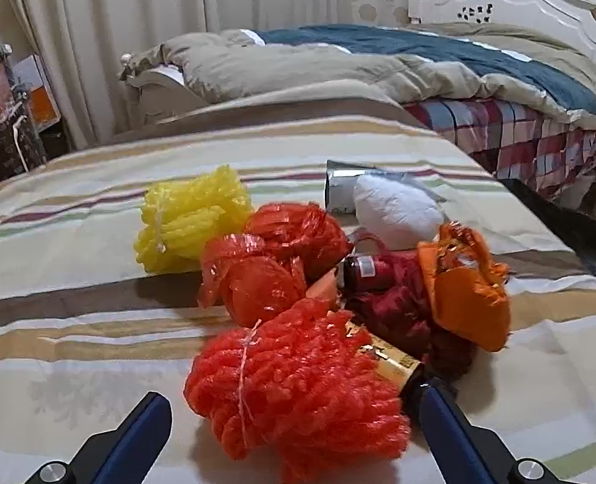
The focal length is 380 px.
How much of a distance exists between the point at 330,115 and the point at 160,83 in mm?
747

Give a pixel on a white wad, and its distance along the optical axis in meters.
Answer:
(396, 209), 0.216 meters

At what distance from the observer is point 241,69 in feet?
2.034

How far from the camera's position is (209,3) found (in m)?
1.669

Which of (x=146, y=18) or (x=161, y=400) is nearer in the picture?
(x=161, y=400)

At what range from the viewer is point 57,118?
55.70 inches

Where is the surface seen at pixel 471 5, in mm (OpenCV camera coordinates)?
(1090, -1558, 1852)

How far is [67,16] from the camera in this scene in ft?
4.330

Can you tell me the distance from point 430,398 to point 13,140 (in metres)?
1.207

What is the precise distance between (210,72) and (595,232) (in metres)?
0.718

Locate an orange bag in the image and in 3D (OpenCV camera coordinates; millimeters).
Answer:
(465,288), at (65, 16, 134)

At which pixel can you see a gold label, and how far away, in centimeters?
(389,365), 13.6 centimeters

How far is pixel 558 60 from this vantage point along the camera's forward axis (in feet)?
4.169

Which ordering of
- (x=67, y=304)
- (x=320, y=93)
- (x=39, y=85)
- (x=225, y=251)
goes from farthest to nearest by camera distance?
(x=39, y=85) → (x=320, y=93) → (x=67, y=304) → (x=225, y=251)

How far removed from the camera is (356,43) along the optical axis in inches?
39.32

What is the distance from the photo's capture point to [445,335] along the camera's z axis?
0.150m

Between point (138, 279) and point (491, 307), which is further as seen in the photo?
point (138, 279)

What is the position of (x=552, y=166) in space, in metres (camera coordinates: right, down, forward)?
(0.811, -0.271, 0.984)

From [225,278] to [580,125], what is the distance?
1339 mm

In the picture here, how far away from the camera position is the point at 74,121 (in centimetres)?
158.0
